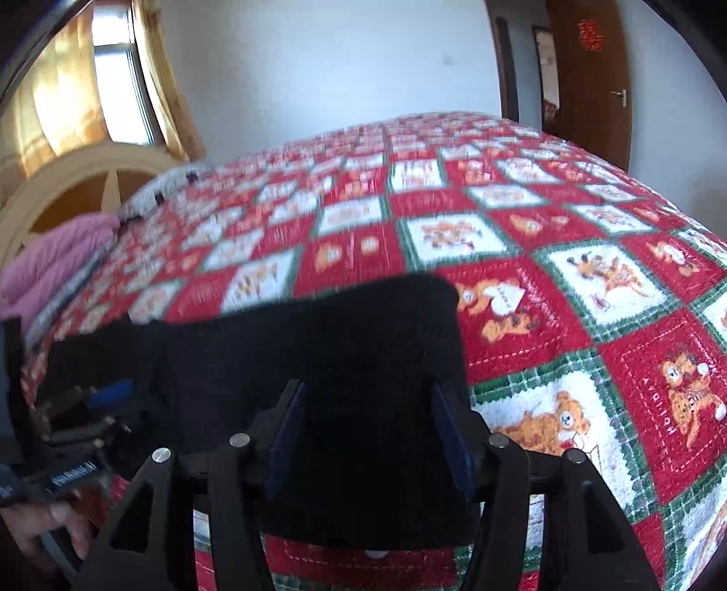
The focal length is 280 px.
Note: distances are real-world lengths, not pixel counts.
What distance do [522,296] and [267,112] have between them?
243.9cm

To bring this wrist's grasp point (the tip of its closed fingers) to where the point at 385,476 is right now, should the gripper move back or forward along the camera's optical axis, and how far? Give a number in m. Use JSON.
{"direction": "back", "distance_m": 0.022}

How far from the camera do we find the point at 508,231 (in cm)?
21.6

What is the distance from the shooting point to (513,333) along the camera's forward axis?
0.138m

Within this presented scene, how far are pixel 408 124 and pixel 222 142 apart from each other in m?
1.835

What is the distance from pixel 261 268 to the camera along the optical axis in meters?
0.280

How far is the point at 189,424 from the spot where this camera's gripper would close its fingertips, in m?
0.122

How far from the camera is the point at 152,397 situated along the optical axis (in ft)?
0.492

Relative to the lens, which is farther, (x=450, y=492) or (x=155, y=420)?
(x=155, y=420)

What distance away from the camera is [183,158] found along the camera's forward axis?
1.341m

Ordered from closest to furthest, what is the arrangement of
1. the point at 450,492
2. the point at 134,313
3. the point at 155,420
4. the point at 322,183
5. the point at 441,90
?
the point at 450,492 → the point at 155,420 → the point at 134,313 → the point at 322,183 → the point at 441,90

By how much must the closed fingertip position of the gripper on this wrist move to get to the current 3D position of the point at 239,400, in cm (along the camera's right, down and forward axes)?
(-7.5, 1.5, 1.7)

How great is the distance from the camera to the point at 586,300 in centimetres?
13.3

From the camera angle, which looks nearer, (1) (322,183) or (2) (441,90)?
(1) (322,183)

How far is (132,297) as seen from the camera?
1.011 feet

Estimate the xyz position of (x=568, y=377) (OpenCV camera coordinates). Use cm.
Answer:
(9.8, 3.1, 10.7)

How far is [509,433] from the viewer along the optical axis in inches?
4.05

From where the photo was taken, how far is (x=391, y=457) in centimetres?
11.2

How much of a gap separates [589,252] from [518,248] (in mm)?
62

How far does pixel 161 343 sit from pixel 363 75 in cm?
231.8

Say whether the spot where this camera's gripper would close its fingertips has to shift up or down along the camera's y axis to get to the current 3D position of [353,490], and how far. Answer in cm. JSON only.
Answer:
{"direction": "down", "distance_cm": 4.3}

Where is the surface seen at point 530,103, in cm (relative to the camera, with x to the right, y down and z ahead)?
(231.8, -294.2, 257.7)

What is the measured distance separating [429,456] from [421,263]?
141mm

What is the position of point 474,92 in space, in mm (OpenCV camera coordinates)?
(877, -1796, 1615)

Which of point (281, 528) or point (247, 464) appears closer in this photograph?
point (247, 464)

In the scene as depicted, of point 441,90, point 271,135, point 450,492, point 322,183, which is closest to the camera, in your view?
point 450,492

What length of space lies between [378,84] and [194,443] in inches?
94.02
